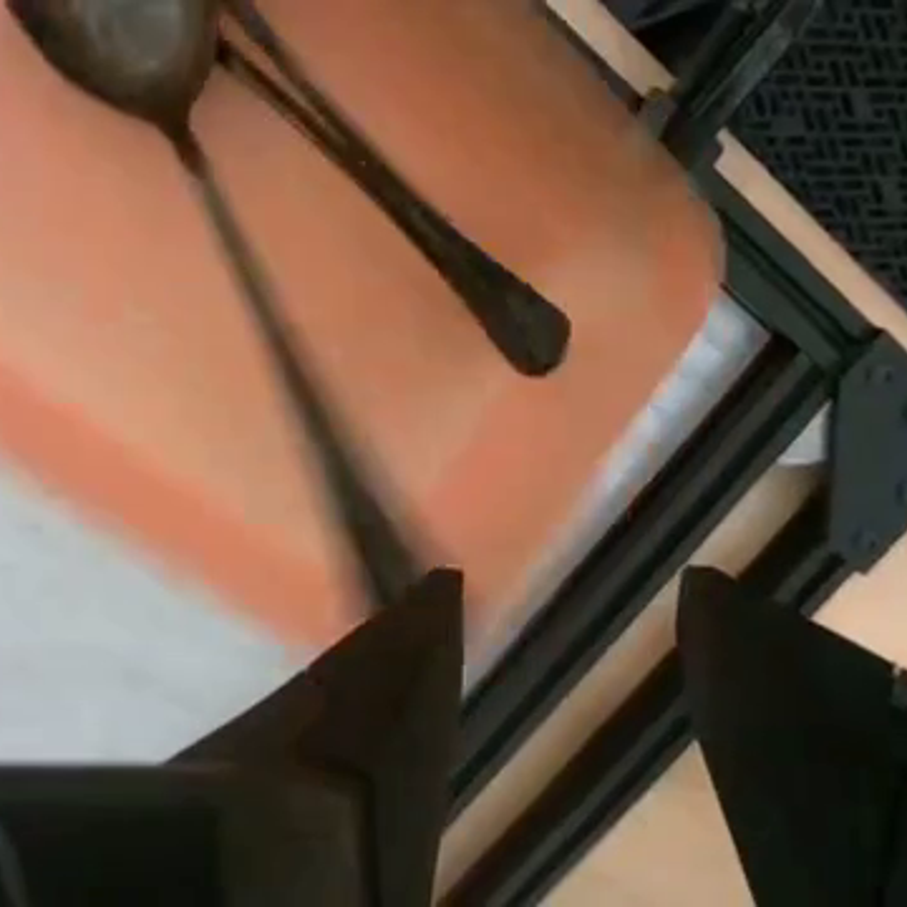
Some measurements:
- Which direction in the picture, right or left, would the dark spoon at (124, 46) travel if it were pushed directly away from the gripper?
- left
- Which side edge of the image is the dark spoon at (124, 46) close to, left or right?
- left
